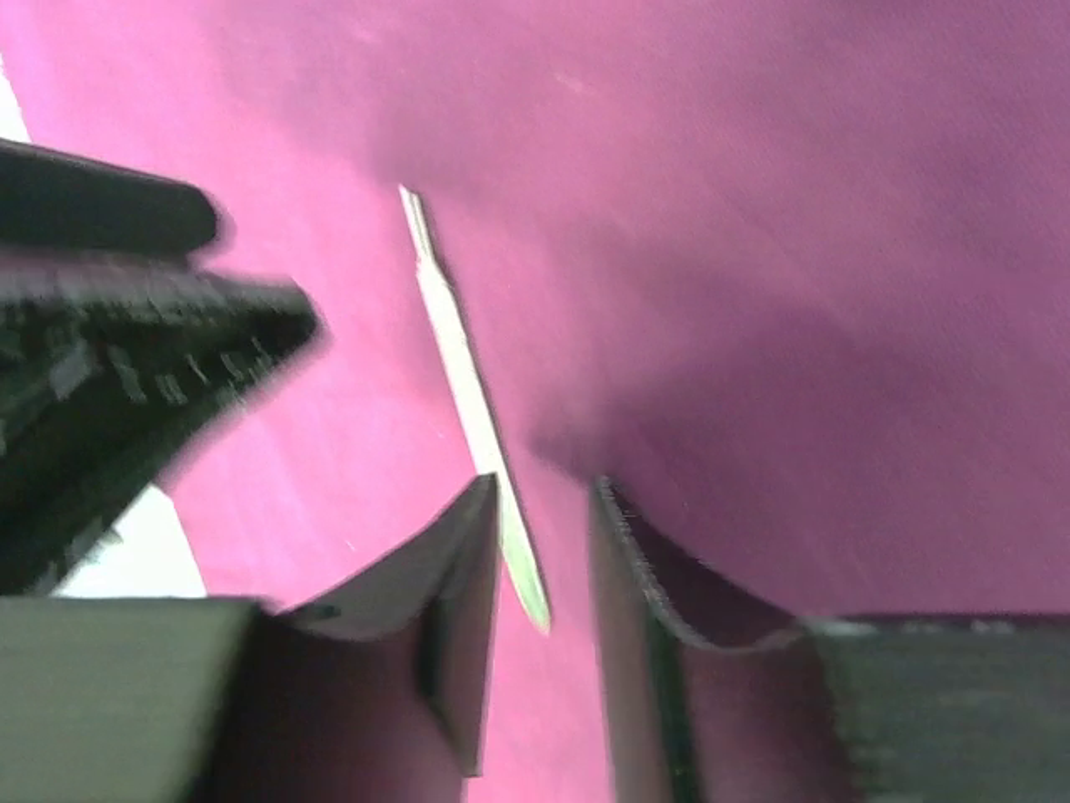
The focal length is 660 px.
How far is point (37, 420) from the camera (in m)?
0.085
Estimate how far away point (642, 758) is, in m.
0.067
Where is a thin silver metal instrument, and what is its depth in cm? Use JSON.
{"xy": [477, 419], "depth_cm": 16.8}
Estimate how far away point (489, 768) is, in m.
0.234
